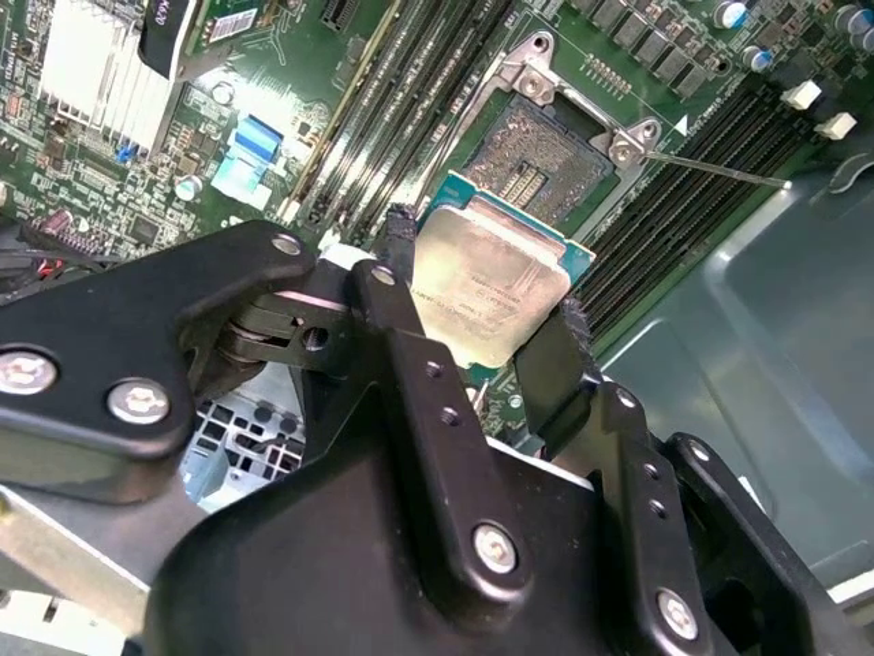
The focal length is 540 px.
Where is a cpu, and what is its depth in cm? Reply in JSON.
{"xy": [495, 267], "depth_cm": 14.0}
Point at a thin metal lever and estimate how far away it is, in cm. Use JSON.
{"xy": [717, 168], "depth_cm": 21.9}
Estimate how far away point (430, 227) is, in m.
0.135
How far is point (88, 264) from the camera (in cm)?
24.9
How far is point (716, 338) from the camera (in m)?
0.222
